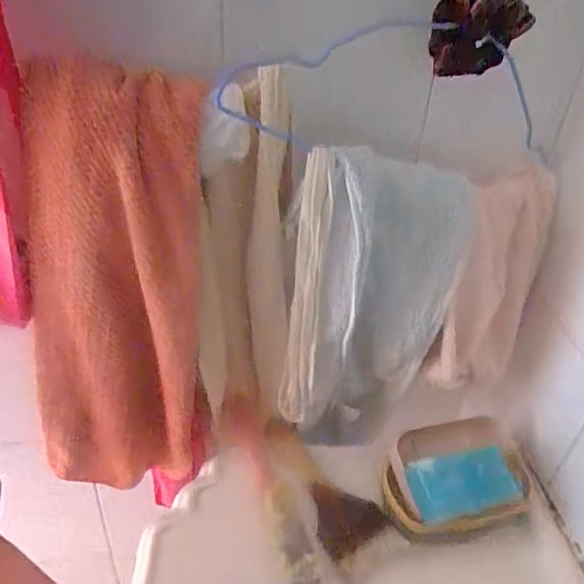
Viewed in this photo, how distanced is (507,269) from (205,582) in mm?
414

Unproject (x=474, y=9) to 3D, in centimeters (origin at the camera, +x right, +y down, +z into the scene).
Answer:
(13.4, -20.8, 38.4)

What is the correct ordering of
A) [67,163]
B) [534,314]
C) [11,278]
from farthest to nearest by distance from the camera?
[534,314] > [11,278] > [67,163]

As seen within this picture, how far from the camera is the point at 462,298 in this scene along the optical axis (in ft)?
1.69

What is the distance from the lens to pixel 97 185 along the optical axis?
0.40 metres

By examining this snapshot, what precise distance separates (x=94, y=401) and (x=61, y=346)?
6.8cm

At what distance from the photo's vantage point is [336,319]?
1.592ft

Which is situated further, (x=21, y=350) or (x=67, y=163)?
(x=21, y=350)

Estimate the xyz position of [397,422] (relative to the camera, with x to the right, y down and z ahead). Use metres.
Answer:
(0.126, 0.156, 0.621)

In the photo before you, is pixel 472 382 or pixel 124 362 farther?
pixel 472 382

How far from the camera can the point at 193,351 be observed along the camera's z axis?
19.62 inches

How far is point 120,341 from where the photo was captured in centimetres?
47.4

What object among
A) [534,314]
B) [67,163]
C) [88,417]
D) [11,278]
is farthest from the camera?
[534,314]

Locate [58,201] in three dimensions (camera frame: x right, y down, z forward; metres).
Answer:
(-0.181, -0.070, 0.405)

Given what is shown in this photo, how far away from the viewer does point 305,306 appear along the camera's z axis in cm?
50.0

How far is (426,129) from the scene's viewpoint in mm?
519

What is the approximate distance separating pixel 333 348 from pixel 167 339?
0.16 metres

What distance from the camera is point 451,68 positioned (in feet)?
1.46

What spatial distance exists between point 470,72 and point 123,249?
0.34 m

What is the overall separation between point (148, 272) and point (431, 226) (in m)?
0.24

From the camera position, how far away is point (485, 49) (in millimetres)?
430

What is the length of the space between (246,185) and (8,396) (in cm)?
31.4

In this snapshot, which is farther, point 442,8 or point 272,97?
point 272,97
